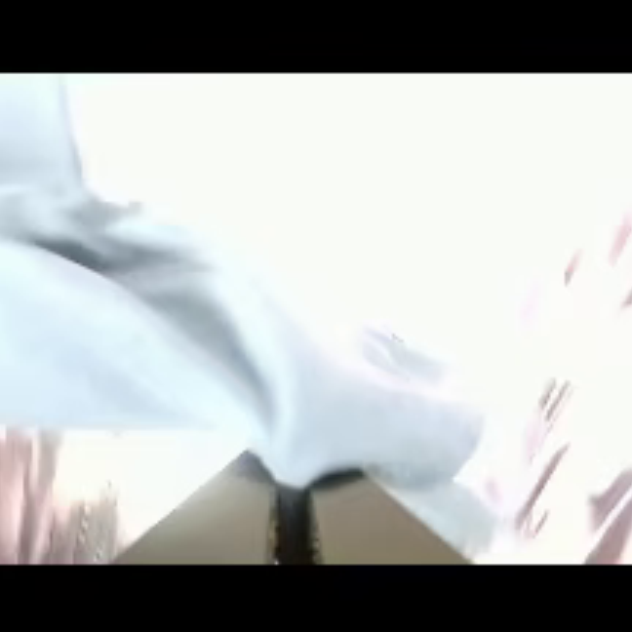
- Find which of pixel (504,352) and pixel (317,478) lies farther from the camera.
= pixel (504,352)
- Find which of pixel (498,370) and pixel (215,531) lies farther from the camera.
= pixel (498,370)
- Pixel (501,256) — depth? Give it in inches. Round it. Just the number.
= 16
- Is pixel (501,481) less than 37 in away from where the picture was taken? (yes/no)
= yes
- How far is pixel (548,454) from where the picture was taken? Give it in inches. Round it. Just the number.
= 16
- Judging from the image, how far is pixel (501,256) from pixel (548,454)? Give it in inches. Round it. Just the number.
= 5
